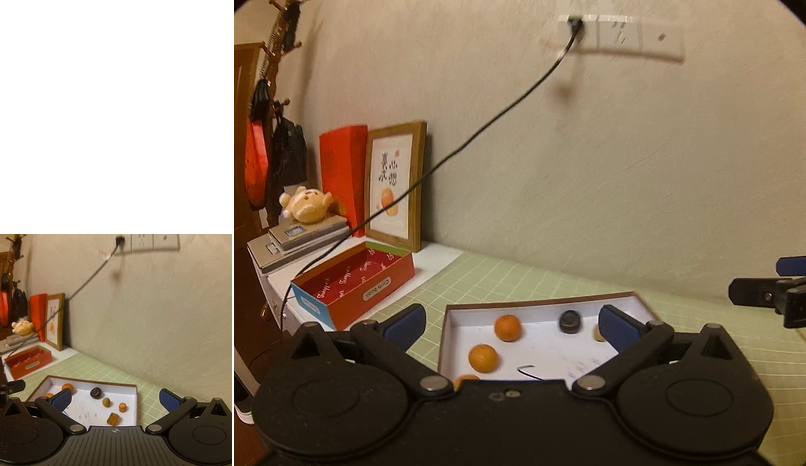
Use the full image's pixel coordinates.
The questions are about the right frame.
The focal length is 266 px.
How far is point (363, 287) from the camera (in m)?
0.42
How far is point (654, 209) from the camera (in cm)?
48.4
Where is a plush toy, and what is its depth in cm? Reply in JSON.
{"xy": [308, 206], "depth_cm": 66.8}
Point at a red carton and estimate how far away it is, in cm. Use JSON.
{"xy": [343, 176], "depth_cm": 72.1}
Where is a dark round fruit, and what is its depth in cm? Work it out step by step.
Position in the image: (569, 321)
Opposite edges: (570, 309), (570, 334)
Size in pixels = 334 − 309 = 25 px
True size ≈ 3.9 cm
Distance from the camera = focal length × true size / size in pixels = 266 × 3.9 / 25 = 41.5 cm
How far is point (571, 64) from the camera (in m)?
0.45
